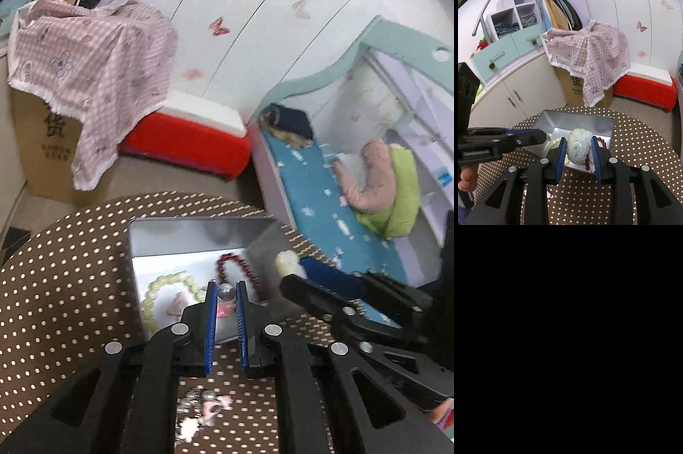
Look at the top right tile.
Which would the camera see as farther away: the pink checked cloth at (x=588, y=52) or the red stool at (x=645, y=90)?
red stool
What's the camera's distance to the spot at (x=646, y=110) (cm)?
101.9
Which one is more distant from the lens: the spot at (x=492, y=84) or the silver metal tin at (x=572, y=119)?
spot at (x=492, y=84)
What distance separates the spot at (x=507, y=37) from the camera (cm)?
60.9
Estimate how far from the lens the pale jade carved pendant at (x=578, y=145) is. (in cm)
11.7
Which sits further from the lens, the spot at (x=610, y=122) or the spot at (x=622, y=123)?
spot at (x=622, y=123)
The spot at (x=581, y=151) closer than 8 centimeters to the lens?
No
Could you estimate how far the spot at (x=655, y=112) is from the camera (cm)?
95.8
